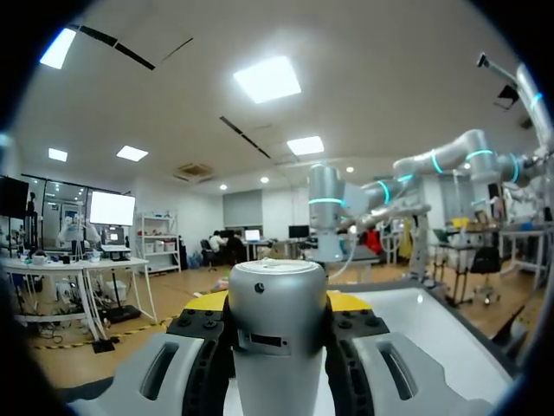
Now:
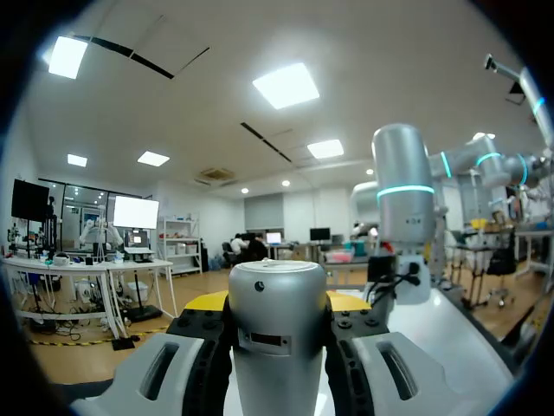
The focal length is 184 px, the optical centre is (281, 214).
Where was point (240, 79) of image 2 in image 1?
[222, 73]
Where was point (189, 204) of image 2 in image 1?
[167, 201]
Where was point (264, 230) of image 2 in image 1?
[243, 227]
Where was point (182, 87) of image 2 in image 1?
[162, 78]
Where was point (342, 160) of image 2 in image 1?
[322, 157]
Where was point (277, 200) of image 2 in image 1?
[256, 197]
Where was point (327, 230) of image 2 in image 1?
[306, 227]
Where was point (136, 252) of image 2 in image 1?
[113, 250]
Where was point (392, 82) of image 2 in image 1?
[377, 80]
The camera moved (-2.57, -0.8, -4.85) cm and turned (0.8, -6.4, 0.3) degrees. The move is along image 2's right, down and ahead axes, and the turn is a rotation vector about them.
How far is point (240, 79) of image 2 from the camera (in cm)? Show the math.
Match in image 1: (222, 73)
Lens distortion: too large to triangulate
Estimated depth ~ 157.5 cm
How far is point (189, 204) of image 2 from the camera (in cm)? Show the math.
Match in image 1: (167, 201)
Lens distortion: too large to triangulate
Estimated depth ~ 493.7 cm
